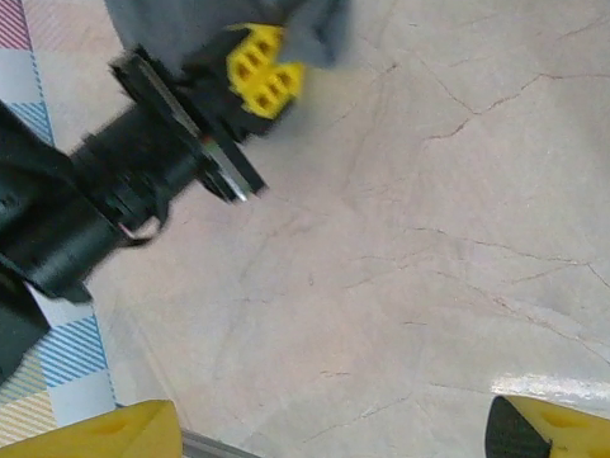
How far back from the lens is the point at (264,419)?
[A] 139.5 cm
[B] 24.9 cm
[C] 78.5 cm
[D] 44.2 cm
[D]
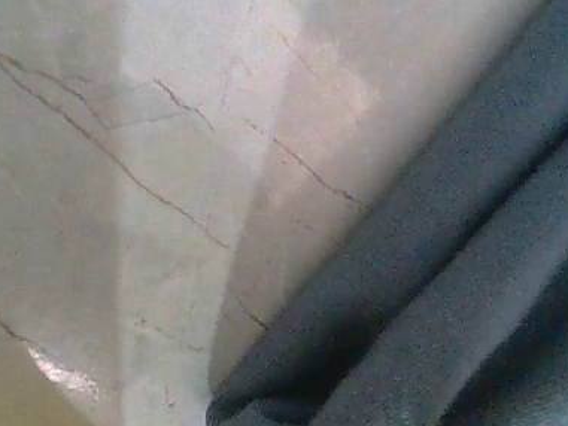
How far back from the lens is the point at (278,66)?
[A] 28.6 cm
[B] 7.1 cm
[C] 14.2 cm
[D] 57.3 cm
[B]
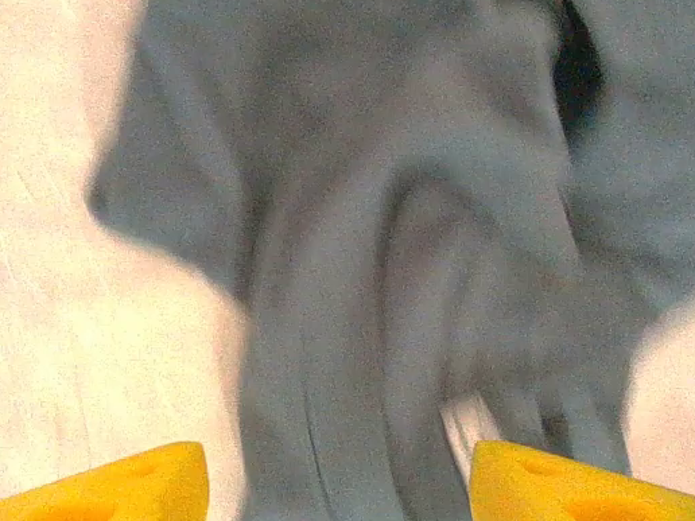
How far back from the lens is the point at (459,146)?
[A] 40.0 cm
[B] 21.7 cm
[B]
